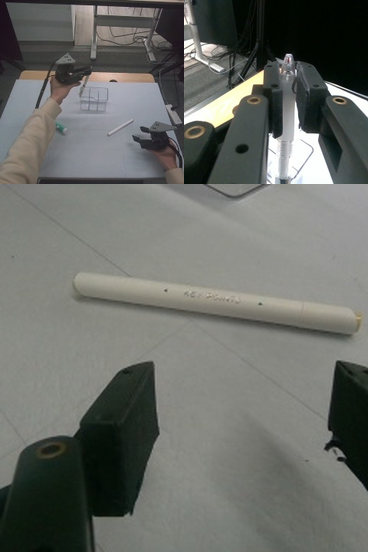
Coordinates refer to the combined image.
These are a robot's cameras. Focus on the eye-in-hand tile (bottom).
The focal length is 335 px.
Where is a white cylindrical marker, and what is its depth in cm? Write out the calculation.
Pixel: (215, 302)
Endpoints: (73, 282), (361, 323)
Apparent span = √((361 − 73)² + (323 − 282)²) = 291 px
True span ≈ 14.6 cm
Depth = focal length × true span ÷ apparent span = 335 × 14.6 ÷ 291 = 16.8 cm
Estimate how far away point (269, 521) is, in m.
0.116
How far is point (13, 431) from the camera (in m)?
0.137
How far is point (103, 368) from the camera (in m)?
0.154
